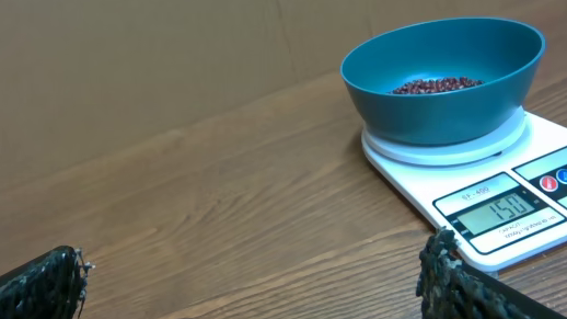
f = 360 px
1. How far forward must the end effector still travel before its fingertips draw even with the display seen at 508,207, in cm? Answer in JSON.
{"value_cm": 14.5}
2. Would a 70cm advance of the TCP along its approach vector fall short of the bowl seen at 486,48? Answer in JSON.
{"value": false}
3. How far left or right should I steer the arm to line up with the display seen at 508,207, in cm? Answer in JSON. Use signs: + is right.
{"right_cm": 19.0}
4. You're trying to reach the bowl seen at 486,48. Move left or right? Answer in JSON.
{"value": "right"}
